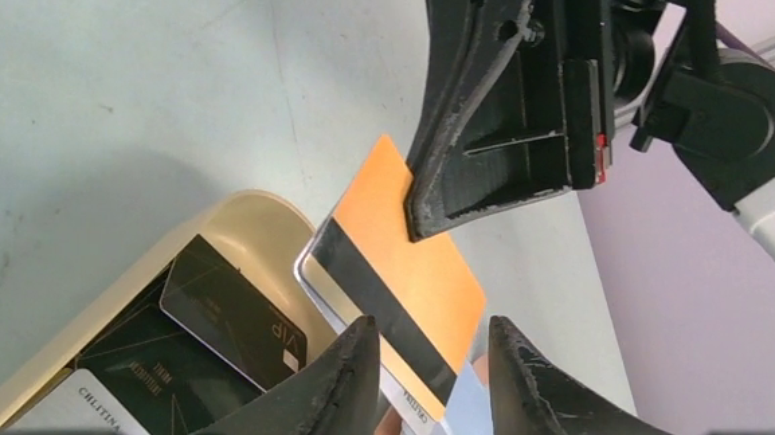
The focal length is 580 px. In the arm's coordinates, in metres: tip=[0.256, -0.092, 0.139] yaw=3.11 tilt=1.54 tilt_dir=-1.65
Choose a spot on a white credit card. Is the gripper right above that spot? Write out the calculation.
White credit card: pixel (77, 406)
Going straight down, the gripper lands at: (162, 418)
Error right in the picture ≈ -0.030 m
Error up in the picture ≈ -0.006 m, ignoring height (the point only appears above the landing spot because of the viewpoint)
Picture right, in the arm's axes = (cos(yaw), sin(yaw)) = (cos(3.11), sin(3.11)) = (-1.000, 0.032)
Picture up, in the arm's axes = (-sin(yaw), cos(yaw)) = (-0.032, -1.000)
Move = error right · picture right + error up · picture up = -0.030 · (-1.000, 0.032) + (-0.006) · (-0.032, -1.000) = (0.030, 0.005) m
Target = tip + move = (0.256, -0.092) + (0.030, 0.005) = (0.286, -0.087) m
Length of the move = √(0.030² + 0.005²) = 0.030 m
Lined up (within 0.02 m)? 0.030 ≥ 0.02, so no
